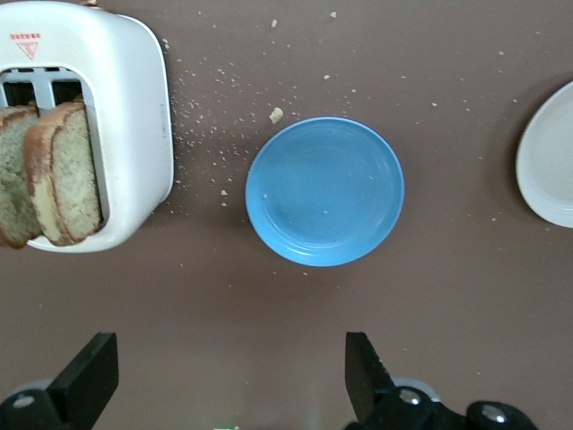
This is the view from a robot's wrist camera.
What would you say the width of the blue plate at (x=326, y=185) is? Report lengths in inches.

About 7.7 in across.

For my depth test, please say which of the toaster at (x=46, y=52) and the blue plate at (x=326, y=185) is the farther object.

My answer is the blue plate.

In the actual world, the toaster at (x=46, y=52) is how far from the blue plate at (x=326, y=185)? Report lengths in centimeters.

It's about 33.9 cm.

